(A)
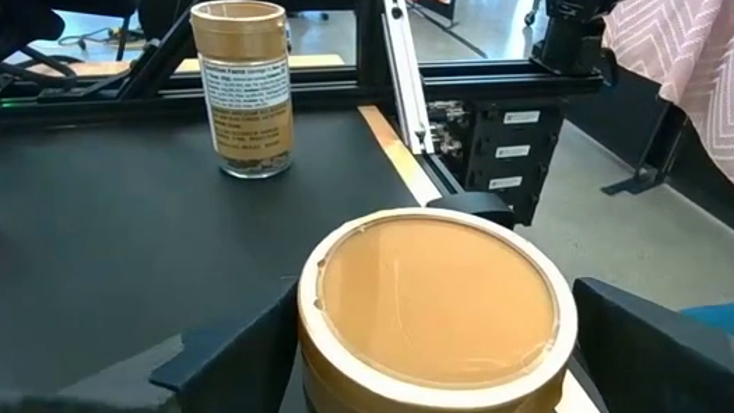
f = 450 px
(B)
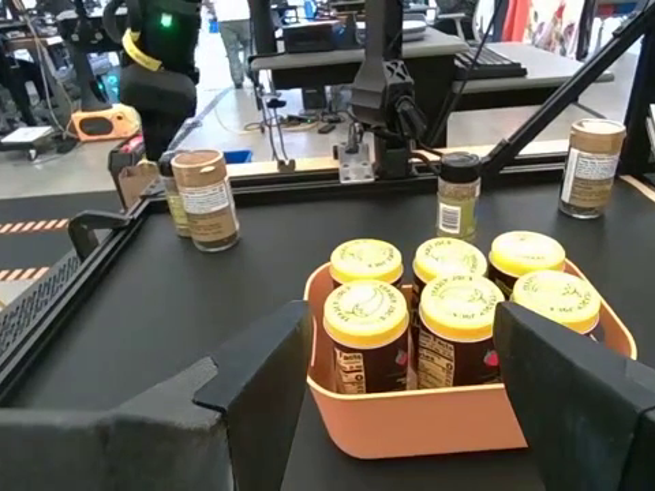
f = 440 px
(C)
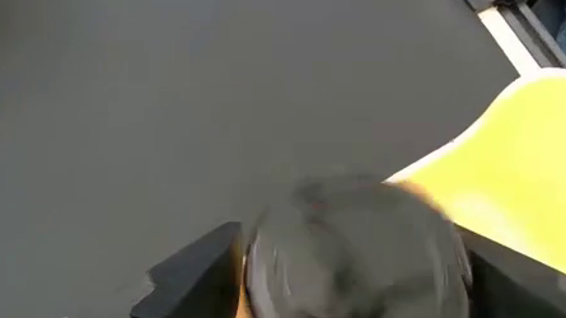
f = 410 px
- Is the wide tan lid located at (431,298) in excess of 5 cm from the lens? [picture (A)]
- Yep.
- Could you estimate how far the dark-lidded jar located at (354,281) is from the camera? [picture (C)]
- Maybe 7.8 cm.
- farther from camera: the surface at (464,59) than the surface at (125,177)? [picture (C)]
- Yep.
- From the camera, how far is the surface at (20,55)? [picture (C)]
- Roughly 21.9 cm from the viewpoint.
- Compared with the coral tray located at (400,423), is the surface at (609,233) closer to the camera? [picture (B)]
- Nope.
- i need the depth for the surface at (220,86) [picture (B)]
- 452.8 cm, roughly.
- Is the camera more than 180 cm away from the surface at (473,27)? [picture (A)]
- Yep.
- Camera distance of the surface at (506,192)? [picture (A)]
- Estimated at 56.0 cm.
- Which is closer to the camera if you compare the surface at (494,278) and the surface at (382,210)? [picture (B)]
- I'd say the surface at (494,278).
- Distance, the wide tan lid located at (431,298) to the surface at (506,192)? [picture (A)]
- 49.6 cm
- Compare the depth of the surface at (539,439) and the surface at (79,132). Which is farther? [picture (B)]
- The more distant is the surface at (79,132).
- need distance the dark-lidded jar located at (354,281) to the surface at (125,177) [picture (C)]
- I'd say 14.8 cm.
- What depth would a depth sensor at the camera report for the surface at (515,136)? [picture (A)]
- The camera is 52.0 cm from the surface at (515,136).
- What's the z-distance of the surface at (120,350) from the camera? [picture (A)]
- It's about 21.2 cm away.
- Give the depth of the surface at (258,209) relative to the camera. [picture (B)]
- Its depth is about 64.2 cm.
